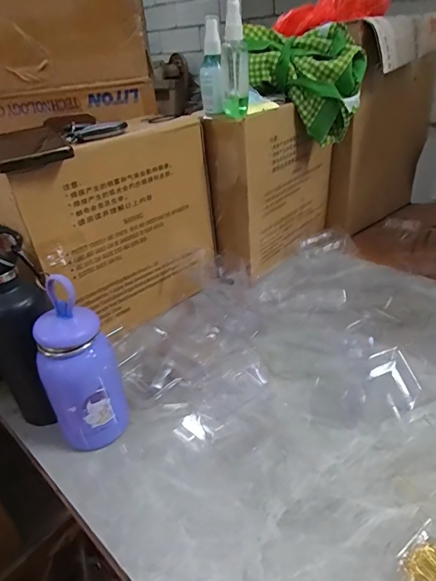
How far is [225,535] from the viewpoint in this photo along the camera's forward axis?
0.351 meters

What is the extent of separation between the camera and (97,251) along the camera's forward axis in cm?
53.5

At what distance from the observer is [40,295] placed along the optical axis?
1.406ft

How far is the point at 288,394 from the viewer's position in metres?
0.483

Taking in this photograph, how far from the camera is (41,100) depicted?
0.675 m

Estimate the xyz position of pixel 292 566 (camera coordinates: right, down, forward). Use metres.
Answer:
(0.061, 0.226, 0.327)

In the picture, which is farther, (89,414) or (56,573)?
(56,573)

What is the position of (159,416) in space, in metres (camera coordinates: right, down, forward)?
(-0.068, 0.147, 0.464)

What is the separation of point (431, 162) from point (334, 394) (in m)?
0.733

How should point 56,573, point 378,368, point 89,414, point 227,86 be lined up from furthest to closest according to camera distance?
1. point 56,573
2. point 227,86
3. point 378,368
4. point 89,414

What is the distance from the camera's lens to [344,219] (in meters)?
0.864

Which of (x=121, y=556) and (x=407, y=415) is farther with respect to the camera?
(x=407, y=415)

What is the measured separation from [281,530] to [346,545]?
55mm

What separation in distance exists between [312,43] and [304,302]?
404 millimetres

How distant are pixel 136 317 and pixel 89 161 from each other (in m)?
0.239

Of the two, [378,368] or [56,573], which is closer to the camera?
[378,368]

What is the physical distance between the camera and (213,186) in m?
0.641

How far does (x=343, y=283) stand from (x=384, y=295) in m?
0.064

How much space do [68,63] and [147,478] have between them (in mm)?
656

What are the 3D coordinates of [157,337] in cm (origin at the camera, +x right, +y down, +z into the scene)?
(-8.5, 6.7, 56.6)

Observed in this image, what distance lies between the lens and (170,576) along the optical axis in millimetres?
328

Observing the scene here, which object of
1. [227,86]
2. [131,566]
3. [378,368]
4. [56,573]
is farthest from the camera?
[56,573]

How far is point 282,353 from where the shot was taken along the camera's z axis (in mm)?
548
